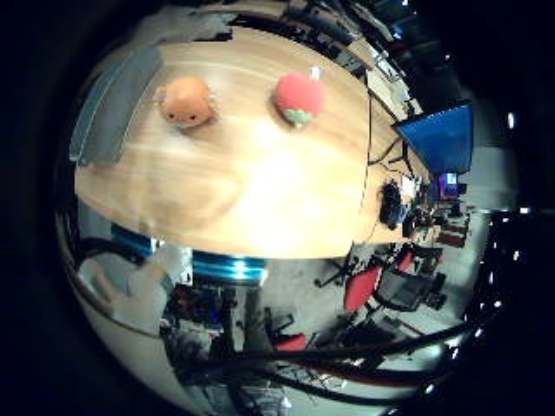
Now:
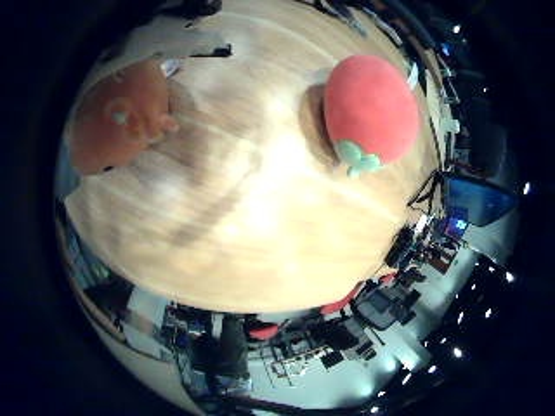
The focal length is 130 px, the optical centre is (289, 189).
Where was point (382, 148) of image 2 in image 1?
[300, 105]
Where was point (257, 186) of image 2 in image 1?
[253, 139]
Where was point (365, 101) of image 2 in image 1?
[287, 91]
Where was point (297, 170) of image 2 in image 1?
[272, 131]
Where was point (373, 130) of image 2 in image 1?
[293, 100]
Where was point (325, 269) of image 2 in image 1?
[310, 202]
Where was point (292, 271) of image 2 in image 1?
[284, 199]
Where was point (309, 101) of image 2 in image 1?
[271, 102]
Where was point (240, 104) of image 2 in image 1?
[242, 107]
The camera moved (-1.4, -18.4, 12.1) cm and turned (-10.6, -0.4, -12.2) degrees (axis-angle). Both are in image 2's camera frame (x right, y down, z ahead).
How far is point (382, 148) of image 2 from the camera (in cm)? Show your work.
Match in image 1: (300, 105)
Lens distortion: too large to triangulate
Depth ≈ 9.9 cm
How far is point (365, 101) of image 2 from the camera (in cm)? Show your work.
Match in image 1: (287, 91)
Lens distortion: too large to triangulate
Depth ≈ 8.3 cm
